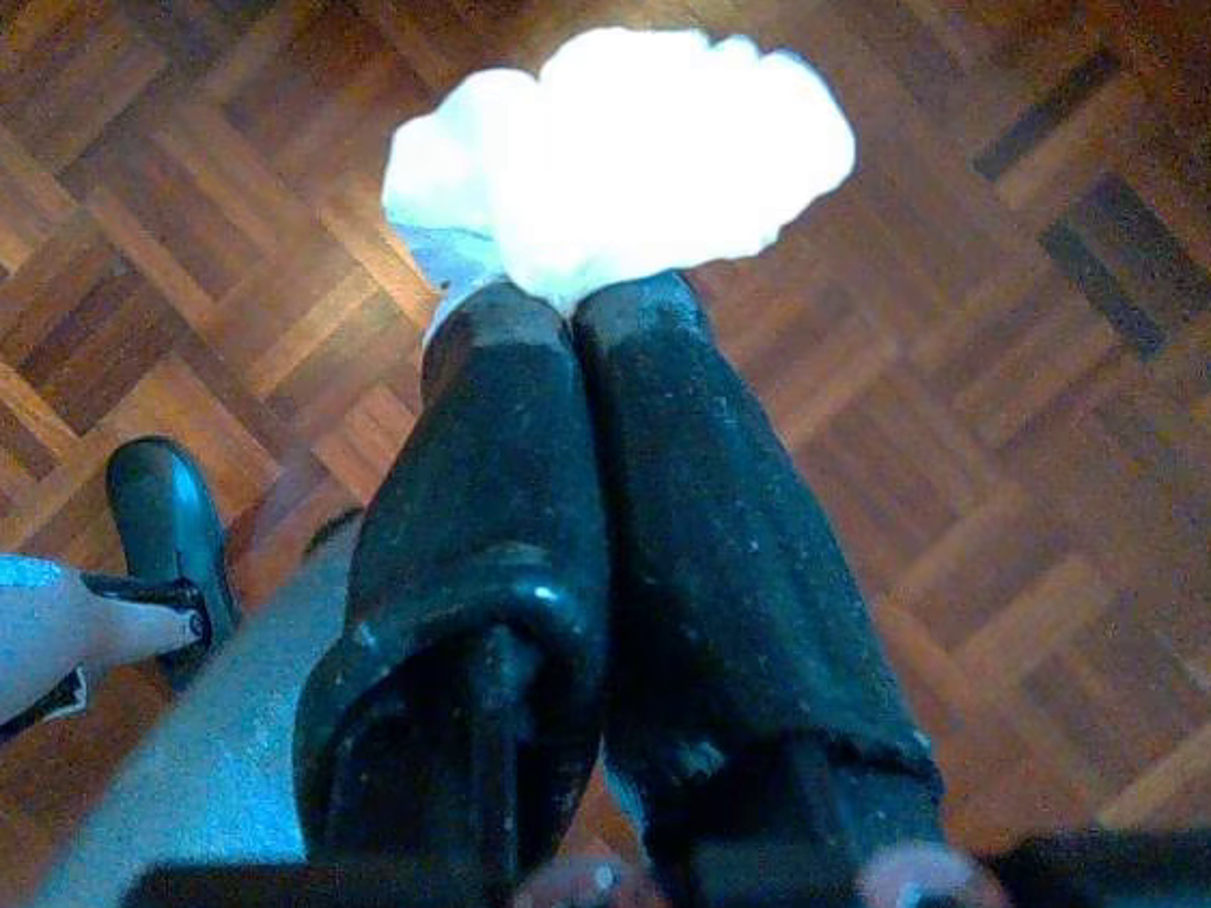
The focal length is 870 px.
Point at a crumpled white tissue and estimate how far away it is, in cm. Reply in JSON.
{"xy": [617, 160], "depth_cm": 8.1}
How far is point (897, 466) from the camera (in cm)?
67.1
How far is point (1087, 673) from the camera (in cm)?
67.5
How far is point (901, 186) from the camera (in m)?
0.65
